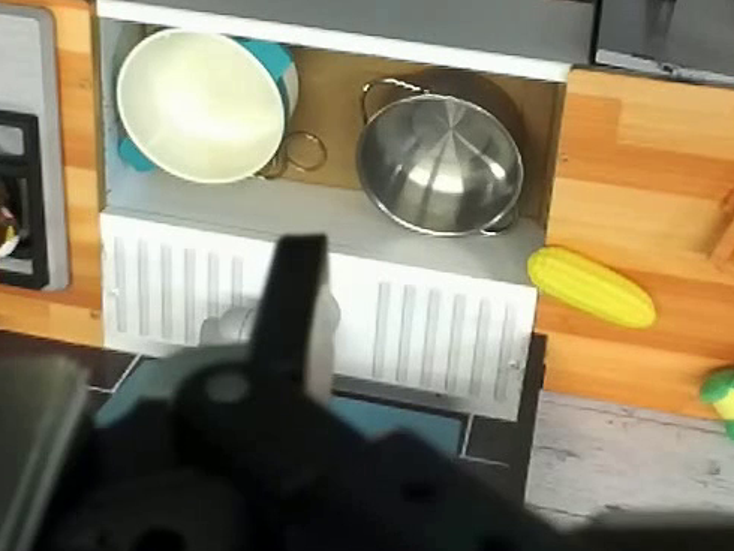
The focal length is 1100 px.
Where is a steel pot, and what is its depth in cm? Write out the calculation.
Pixel: (438, 154)
Edges: (357, 152), (520, 152)
Span in the image = 520 − 357 = 163 px
True span ≈ 11.8 cm
Depth = focal length × true span / span in the image = 1100 × 11.8 / 163 = 79.6 cm
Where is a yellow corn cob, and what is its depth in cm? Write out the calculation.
Pixel: (571, 277)
Edges: (529, 258), (655, 317)
Span in the image = √((655 − 529)² + (317 − 258)²) = 139 px
True span ≈ 9.2 cm
Depth = focal length × true span / span in the image = 1100 × 9.2 / 139 = 72.8 cm
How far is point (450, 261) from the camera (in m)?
0.794
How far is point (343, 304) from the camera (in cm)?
80.4
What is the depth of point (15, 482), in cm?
9.3
